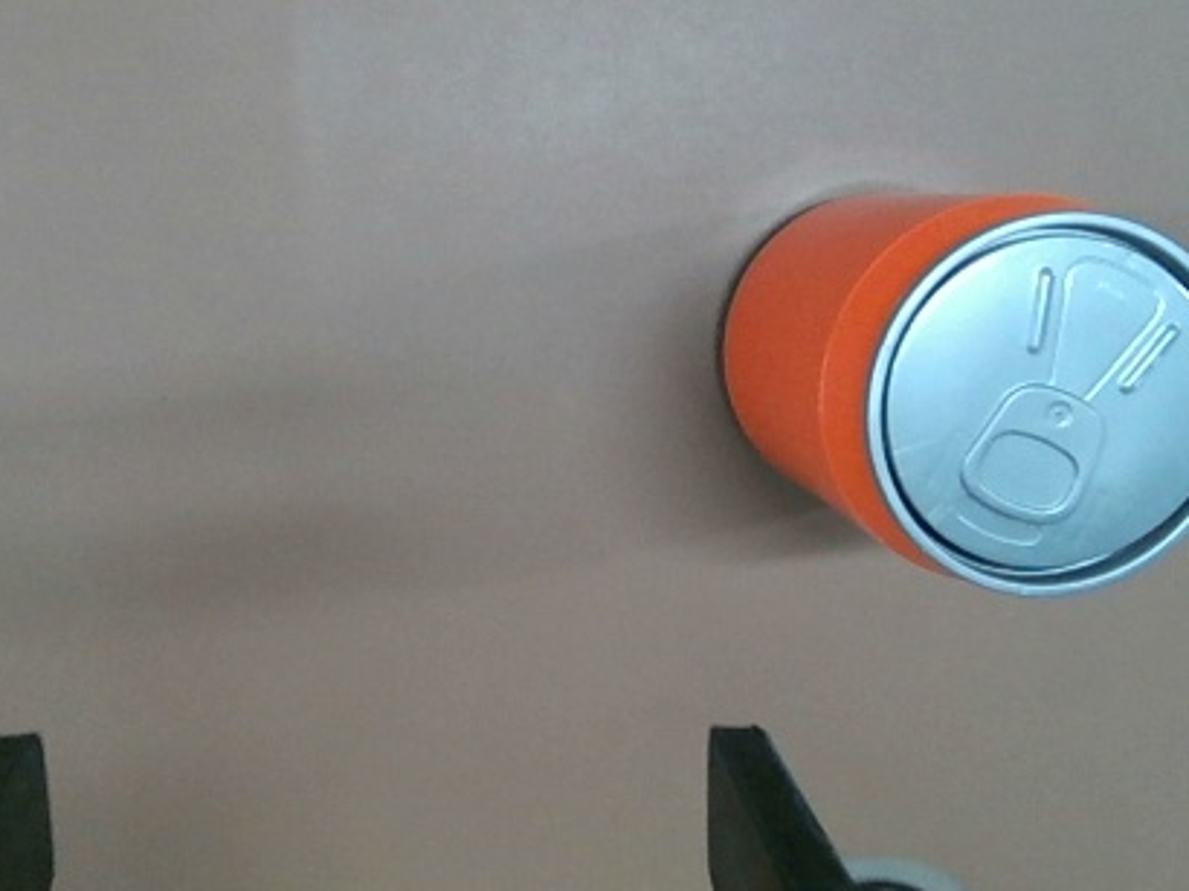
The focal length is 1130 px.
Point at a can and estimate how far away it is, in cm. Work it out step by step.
Location: (999, 375)
Edge pixels: (921, 565), (1044, 196)
Apparent size = √((1044 − 921)² + (565 − 196)²) = 389 px
Physical size ≈ 16.4 cm
Distance = focal length × physical size / apparent size = 1130 × 16.4 / 389 = 47.6 cm
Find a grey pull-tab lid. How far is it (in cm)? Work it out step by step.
Location: (1062, 370)
Edge pixels: (1058, 216), (1058, 590)
Apparent size = 590 − 216 = 374 px
Physical size ≈ 16.1 cm
Distance = focal length × physical size / apparent size = 1130 × 16.1 / 374 = 48.6 cm
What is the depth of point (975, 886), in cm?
72.1
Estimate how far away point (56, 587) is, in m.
0.68
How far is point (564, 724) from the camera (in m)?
0.70
